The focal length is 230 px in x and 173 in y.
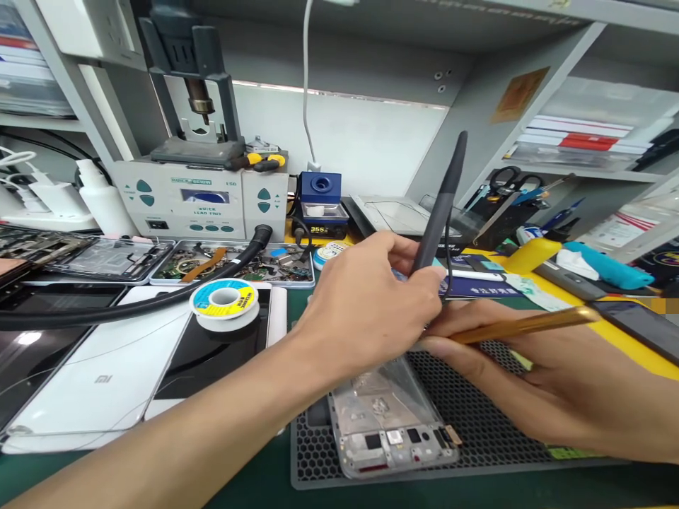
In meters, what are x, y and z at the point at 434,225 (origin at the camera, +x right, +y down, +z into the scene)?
(0.068, -0.029, 0.178)

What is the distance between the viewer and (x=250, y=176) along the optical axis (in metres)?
0.242

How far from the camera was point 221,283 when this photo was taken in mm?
194

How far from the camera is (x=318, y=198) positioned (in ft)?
1.250

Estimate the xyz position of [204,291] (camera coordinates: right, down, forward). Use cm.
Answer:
(-11.7, 4.3, 18.1)

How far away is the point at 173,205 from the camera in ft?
0.793

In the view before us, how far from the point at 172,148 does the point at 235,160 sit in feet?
0.229

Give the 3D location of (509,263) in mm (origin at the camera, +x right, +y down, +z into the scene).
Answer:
(260, 19, 396)

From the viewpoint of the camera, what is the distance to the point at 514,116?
0.333m

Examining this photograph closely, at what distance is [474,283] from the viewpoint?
334 millimetres

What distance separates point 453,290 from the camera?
315 millimetres

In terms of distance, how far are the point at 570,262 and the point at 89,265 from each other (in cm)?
66.1

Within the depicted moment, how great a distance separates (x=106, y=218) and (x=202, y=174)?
0.502ft

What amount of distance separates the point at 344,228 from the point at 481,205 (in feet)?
0.713

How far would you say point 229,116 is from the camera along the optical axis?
0.246 metres

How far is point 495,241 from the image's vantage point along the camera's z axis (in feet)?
1.467

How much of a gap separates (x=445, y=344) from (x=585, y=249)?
0.443 m
